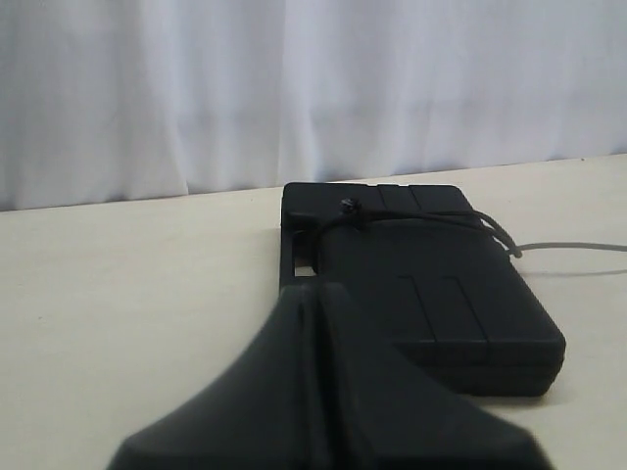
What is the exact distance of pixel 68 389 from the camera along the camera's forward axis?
369mm

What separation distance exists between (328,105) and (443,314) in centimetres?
40.6

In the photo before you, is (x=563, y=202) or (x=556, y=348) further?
(x=563, y=202)

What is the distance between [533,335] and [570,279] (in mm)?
205

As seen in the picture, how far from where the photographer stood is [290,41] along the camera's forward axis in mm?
630

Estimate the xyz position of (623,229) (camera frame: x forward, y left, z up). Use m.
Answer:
(0.633, -0.406, -0.021)

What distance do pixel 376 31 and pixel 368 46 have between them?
0.070 ft

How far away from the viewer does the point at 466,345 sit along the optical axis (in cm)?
34.5

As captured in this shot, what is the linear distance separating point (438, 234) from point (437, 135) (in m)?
0.338

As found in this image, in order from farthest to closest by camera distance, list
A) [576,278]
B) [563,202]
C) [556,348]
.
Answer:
[563,202], [576,278], [556,348]

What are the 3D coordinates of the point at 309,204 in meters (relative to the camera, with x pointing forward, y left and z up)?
(0.515, 0.002, 0.010)

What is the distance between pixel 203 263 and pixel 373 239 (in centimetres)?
19.2

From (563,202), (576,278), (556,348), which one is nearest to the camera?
(556,348)

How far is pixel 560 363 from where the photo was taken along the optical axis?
0.358 m

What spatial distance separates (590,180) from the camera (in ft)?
2.570

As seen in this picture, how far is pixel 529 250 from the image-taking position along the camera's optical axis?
576mm

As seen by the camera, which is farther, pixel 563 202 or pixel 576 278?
pixel 563 202

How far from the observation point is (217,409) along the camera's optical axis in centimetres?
6.8

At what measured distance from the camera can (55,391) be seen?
367 mm

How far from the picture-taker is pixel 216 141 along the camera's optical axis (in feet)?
2.162

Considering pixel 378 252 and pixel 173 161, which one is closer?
pixel 378 252

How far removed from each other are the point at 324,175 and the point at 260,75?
0.187m

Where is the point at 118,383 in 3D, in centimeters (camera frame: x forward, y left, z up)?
(37.6, 14.9, -13.2)
